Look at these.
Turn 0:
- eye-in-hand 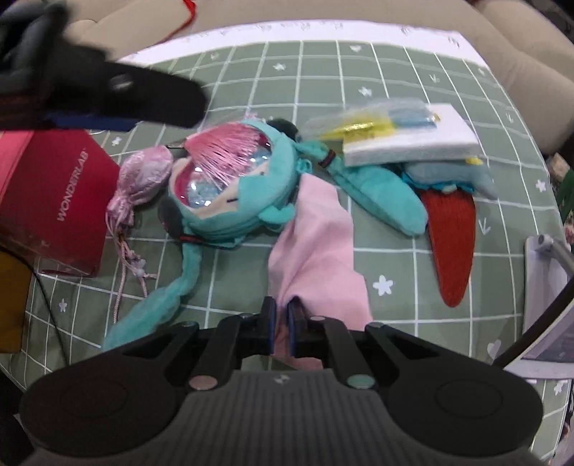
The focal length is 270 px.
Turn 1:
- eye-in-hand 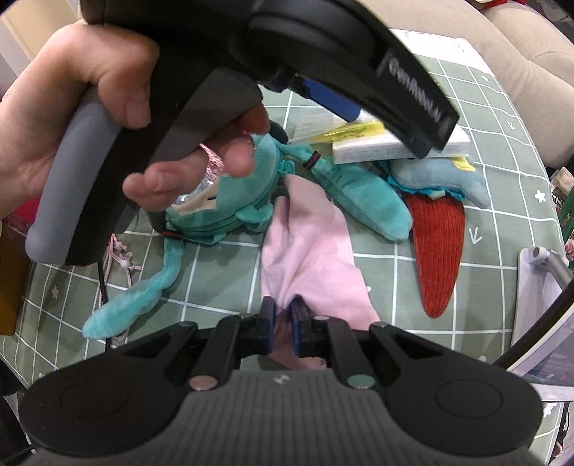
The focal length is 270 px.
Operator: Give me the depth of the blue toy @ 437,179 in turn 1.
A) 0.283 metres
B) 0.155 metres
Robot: B
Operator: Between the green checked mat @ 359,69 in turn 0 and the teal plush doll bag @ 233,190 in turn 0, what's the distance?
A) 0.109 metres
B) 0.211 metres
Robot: B
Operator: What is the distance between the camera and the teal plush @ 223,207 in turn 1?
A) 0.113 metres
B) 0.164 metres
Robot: B
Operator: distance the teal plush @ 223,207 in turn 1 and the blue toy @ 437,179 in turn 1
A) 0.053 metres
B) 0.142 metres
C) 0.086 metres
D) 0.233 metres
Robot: B
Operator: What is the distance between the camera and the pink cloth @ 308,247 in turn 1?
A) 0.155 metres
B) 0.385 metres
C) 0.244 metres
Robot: A
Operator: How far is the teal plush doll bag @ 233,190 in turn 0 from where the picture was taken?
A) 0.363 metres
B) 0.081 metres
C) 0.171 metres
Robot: C
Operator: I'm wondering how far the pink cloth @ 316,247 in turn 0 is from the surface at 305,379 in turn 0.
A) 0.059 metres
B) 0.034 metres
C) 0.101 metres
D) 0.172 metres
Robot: C
